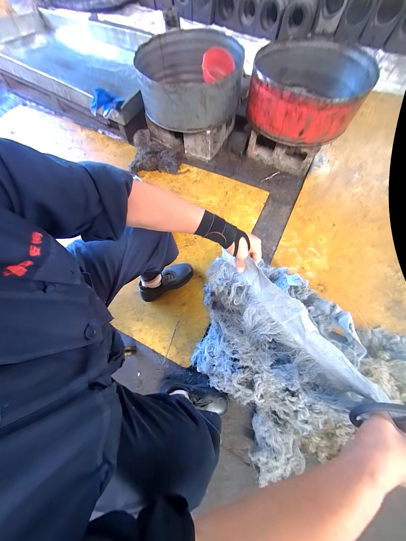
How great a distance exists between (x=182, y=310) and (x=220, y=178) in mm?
799

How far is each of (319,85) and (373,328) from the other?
3.919 ft

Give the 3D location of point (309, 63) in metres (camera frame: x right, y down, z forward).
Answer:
(0.555, -1.081, 0.938)

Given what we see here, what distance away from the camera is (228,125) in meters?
1.138

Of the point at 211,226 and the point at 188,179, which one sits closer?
the point at 211,226

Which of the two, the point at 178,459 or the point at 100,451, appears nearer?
the point at 100,451

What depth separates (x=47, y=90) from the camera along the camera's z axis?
129.1 cm

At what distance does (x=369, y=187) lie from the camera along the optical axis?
3.322 feet

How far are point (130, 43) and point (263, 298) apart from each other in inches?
77.47

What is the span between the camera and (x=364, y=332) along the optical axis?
74.3 cm

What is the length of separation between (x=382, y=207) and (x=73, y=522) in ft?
4.742

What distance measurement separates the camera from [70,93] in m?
1.173

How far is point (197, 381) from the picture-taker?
71.5 centimetres

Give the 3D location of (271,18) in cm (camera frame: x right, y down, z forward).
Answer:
(57.1, -210.7, 150.6)

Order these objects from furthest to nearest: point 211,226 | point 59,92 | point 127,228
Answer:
point 59,92, point 127,228, point 211,226

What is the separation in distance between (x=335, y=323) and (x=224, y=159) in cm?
105.1

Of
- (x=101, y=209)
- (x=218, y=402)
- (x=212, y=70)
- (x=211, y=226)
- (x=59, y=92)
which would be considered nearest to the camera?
(x=101, y=209)

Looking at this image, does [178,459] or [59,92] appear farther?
[59,92]

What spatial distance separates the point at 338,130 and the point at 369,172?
39.9cm

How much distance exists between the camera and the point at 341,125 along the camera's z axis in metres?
0.827

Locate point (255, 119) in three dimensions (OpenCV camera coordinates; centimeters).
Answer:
(27.0, -78.0, 93.0)

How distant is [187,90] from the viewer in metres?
0.792

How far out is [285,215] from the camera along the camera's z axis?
96.8cm
